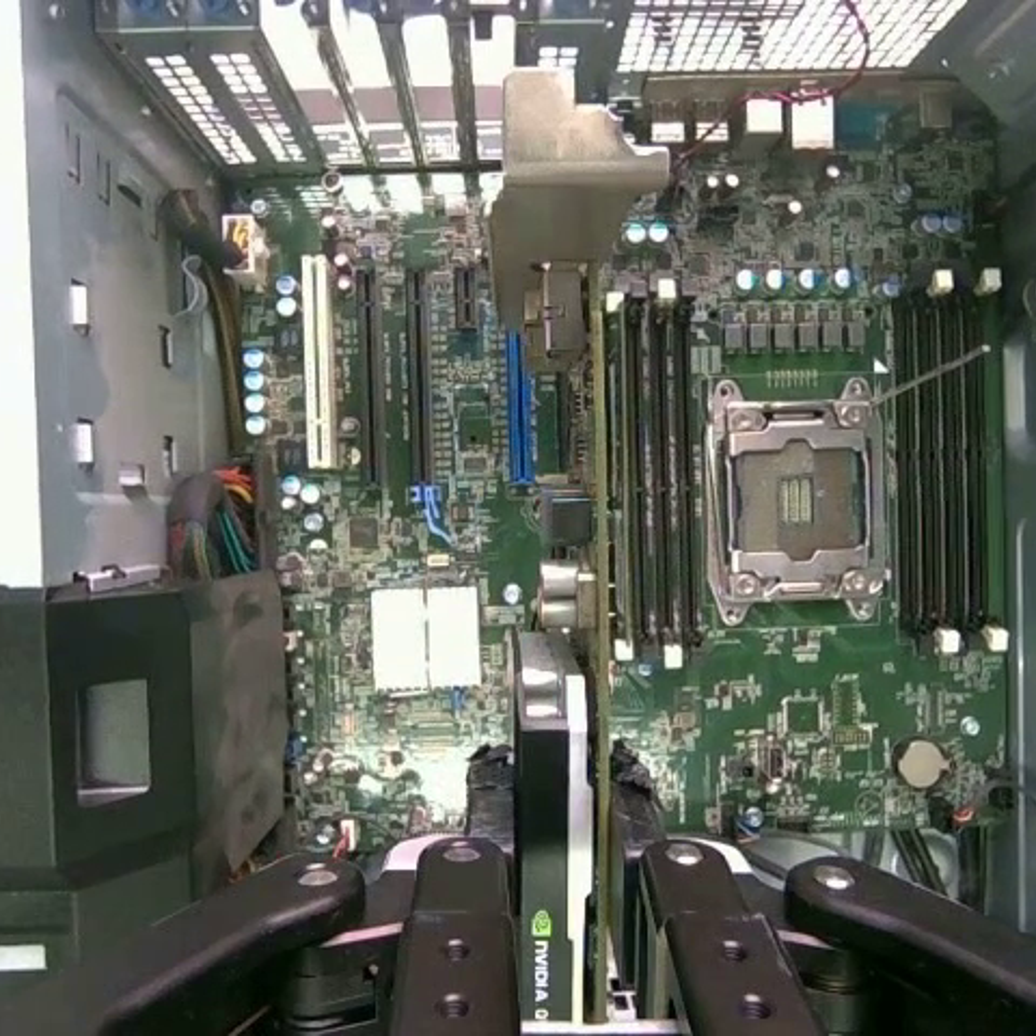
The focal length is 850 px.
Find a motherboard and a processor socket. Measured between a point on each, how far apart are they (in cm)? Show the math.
Motherboard: pixel (803, 400), depth ≈ 35.8 cm
Processor socket: pixel (793, 469), depth ≈ 35.7 cm
Offset across the image ≈ 3.0 cm
Depth offset = 35.8 - 35.7 = 0.1 cm
Total distance = sqrt(offset across the image^2 + depth offset^2) = sqrt(3.0^2 + 0.1^2) = 3.0 cm
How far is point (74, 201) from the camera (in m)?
0.235
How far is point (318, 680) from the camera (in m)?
0.358
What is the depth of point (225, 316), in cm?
34.4
